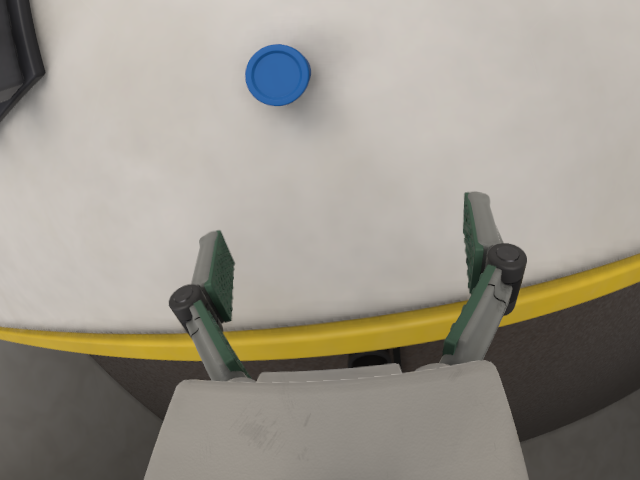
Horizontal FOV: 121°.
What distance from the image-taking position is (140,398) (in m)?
2.618

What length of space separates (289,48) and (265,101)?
0.146 feet

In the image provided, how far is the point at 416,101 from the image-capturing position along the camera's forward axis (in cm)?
25.6

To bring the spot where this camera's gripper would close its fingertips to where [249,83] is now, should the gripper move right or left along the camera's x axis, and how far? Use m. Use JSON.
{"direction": "left", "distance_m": 0.064}

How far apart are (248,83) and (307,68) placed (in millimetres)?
46

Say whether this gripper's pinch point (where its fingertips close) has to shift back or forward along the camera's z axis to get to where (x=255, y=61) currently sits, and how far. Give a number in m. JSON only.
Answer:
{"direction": "forward", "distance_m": 0.035}

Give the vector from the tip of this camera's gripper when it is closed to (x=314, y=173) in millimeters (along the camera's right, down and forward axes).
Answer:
(-17, -63, 147)

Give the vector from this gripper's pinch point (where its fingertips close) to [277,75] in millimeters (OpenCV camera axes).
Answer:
(-43, -117, 42)

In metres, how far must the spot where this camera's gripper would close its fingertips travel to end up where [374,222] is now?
0.182

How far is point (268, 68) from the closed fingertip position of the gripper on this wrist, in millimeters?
137

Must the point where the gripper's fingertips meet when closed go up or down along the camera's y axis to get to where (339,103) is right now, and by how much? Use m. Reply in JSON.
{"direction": "up", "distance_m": 0.123}

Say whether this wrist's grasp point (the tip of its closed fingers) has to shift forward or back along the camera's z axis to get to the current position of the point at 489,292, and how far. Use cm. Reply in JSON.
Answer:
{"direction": "back", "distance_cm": 7.2}

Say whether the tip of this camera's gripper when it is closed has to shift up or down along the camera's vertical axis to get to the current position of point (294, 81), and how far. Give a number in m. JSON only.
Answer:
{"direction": "up", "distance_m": 0.112}

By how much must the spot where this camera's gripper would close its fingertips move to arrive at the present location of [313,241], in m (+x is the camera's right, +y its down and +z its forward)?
(-0.019, 0.006, 0.193)

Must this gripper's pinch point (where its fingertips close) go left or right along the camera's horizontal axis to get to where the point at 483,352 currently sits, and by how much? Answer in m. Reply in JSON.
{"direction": "right", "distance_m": 0.037}

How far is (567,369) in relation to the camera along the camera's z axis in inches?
77.38

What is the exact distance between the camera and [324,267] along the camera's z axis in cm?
37.1

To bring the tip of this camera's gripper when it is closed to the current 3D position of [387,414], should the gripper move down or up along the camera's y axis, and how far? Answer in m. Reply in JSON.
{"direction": "down", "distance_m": 0.037}

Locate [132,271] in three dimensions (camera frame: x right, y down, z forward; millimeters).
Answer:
(-286, 48, 400)

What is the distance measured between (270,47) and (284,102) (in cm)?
4.4
